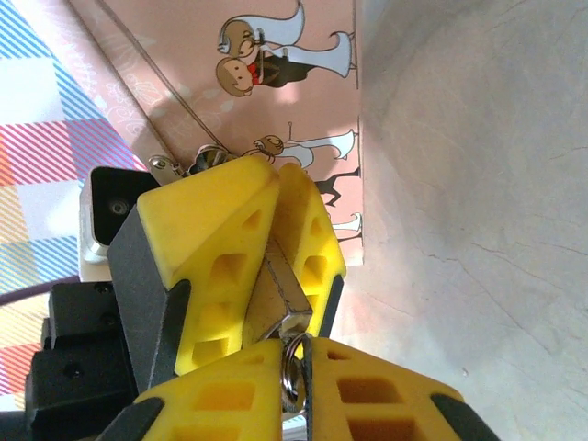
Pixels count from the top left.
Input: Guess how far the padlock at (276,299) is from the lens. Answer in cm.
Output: 9.1 cm
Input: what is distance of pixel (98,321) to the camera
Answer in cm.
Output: 12.4 cm
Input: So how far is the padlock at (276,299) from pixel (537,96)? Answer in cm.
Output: 11.9 cm
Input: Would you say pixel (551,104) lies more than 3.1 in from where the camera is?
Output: yes
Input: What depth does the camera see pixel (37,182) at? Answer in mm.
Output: 534 mm
